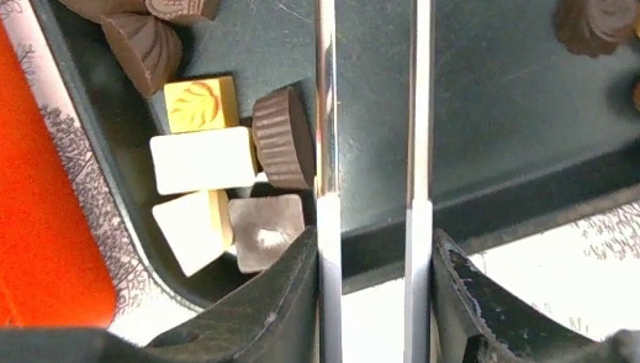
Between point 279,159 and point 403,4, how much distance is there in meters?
0.073

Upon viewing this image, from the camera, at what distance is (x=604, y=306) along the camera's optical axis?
0.202 meters

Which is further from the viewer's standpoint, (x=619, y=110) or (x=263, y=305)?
(x=619, y=110)

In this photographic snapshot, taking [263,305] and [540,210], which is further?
[540,210]

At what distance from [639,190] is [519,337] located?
127mm

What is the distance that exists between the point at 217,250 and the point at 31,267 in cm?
6.2

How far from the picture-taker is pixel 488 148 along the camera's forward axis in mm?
197

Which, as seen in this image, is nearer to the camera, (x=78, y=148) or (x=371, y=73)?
(x=371, y=73)

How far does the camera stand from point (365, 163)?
0.673ft

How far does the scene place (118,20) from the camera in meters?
0.184

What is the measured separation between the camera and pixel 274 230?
0.644ft

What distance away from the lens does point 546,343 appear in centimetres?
6.9

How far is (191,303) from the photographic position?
0.656 feet

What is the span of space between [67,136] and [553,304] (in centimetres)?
20.5

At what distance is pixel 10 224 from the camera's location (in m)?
0.189

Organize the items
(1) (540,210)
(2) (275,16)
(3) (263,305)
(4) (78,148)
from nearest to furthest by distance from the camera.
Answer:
(3) (263,305) < (1) (540,210) < (2) (275,16) < (4) (78,148)

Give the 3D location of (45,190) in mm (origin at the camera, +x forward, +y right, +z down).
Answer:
(210, -101, 3)

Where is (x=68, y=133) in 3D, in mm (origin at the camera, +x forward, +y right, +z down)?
(222, -99, -19)

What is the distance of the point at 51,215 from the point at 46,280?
2.6 centimetres

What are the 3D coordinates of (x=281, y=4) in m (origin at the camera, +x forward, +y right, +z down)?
(0.199, -0.014, -0.066)

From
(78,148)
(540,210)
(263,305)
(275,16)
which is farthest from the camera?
(78,148)

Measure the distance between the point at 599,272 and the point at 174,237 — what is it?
162mm

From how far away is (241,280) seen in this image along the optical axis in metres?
0.210
